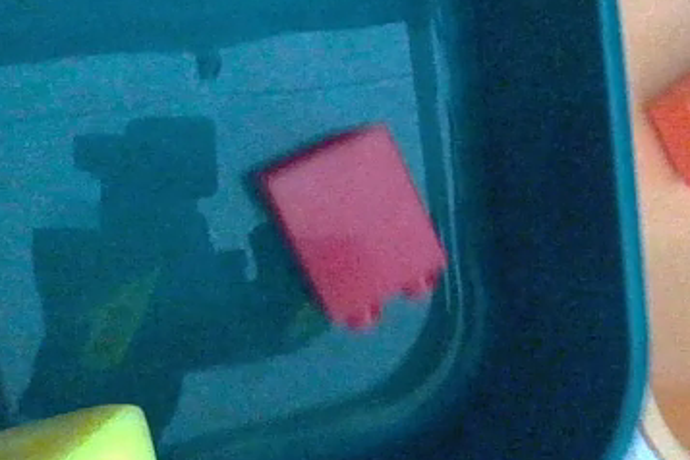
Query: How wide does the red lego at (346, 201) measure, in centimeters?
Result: around 3.2 centimeters
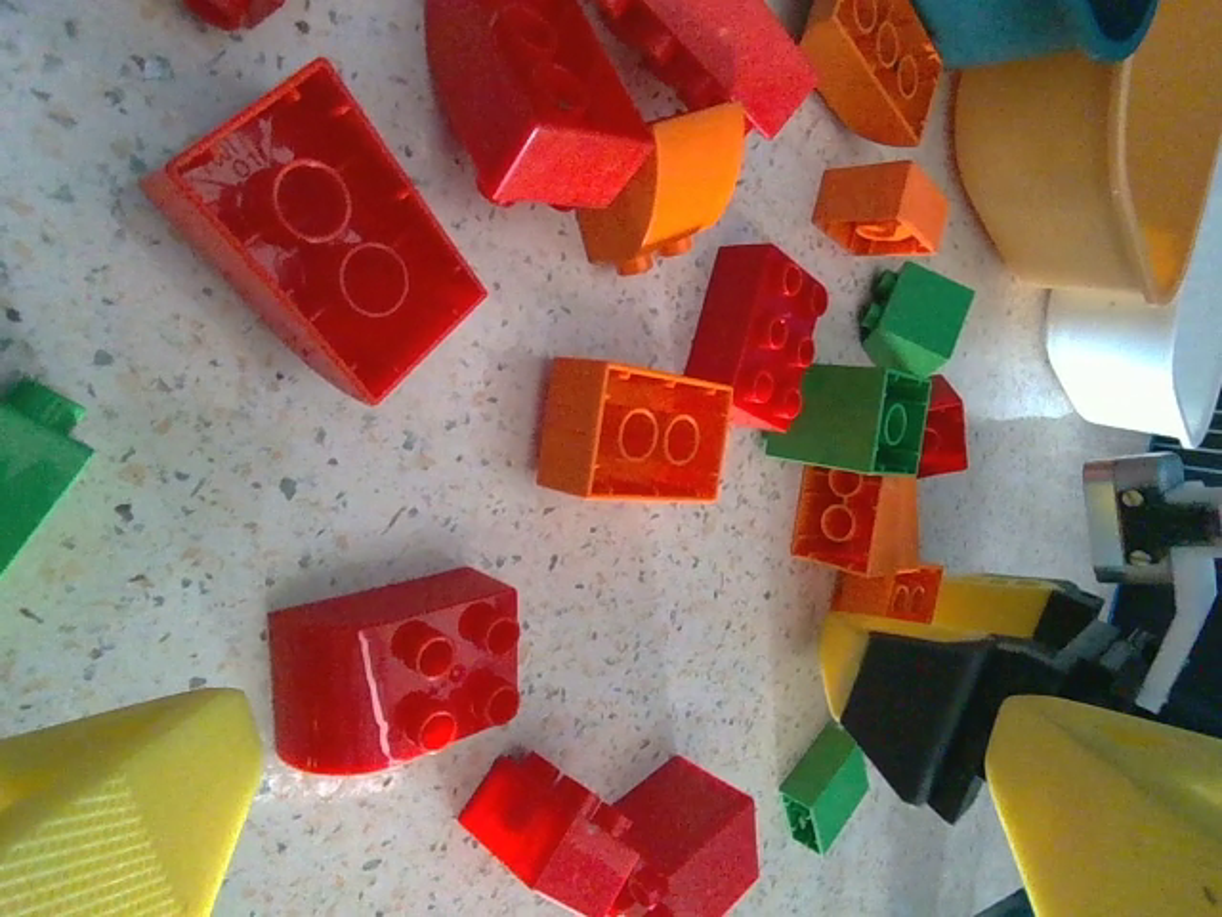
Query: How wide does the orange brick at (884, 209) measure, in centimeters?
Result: around 4.3 centimeters
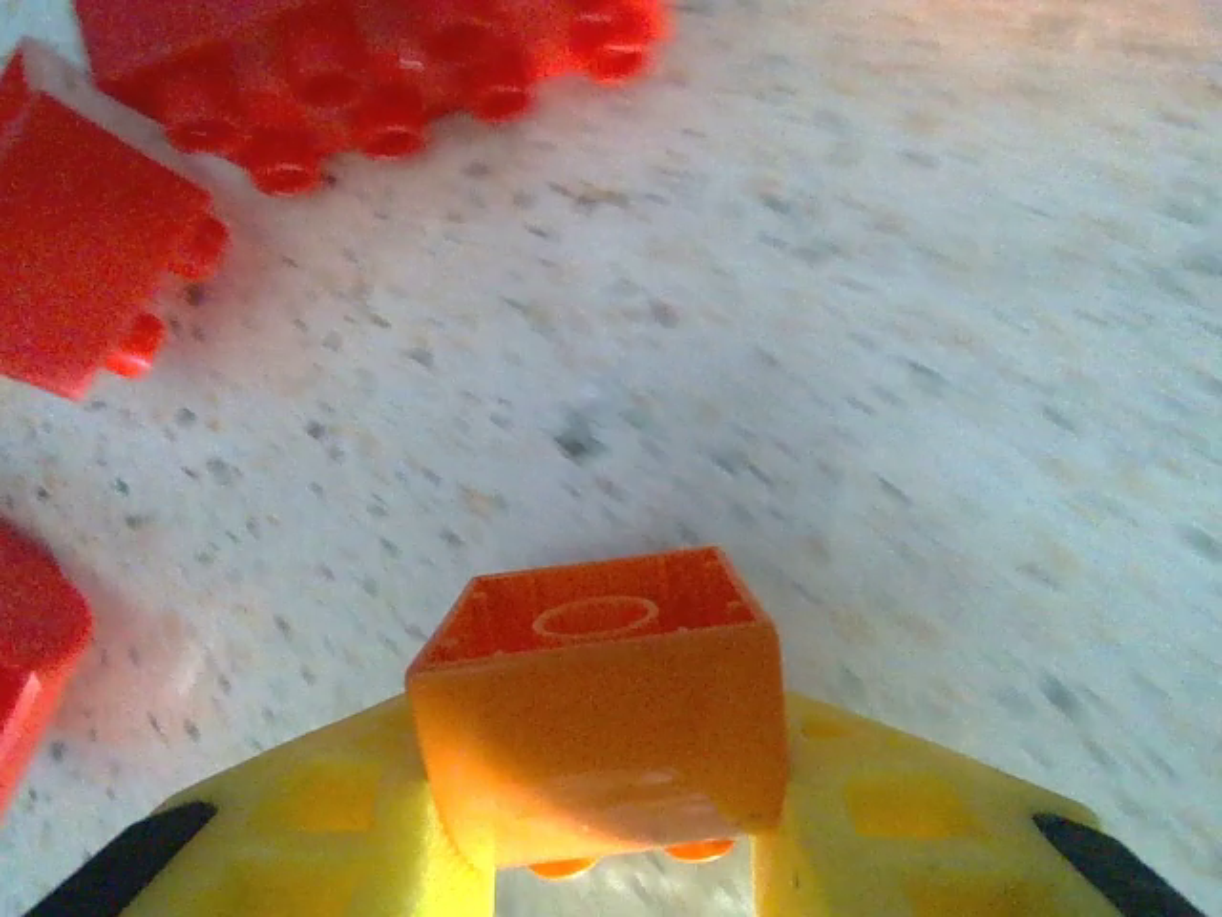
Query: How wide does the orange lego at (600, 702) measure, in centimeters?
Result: around 3.0 centimeters
